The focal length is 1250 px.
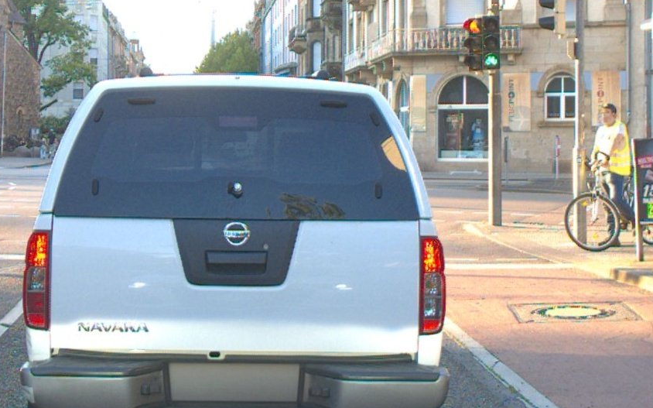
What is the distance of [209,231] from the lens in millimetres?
4995

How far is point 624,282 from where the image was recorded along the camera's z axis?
1218cm

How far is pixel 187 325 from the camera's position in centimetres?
497

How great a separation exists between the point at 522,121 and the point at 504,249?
3505 cm

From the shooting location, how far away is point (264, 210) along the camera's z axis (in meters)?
5.10

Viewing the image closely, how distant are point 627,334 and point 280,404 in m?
5.02

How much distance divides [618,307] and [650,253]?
3719 mm

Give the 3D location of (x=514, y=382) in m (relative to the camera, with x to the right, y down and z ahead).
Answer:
(1.18, 1.06, 7.99)

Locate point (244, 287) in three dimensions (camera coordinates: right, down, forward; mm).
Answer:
(-331, 318, 5022)

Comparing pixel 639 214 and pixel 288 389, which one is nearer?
pixel 288 389

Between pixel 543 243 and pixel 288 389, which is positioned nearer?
pixel 288 389

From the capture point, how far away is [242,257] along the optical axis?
5.00 metres

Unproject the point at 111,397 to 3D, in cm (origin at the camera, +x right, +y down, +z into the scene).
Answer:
(-85, 72, 492)

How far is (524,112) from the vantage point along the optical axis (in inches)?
1980

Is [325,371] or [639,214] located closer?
[325,371]

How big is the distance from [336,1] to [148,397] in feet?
233

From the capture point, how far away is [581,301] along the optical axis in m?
11.1

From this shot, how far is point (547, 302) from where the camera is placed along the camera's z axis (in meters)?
11.2

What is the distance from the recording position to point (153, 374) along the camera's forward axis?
4965 millimetres

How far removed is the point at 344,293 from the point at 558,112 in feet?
152

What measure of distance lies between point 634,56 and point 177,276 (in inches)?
1803
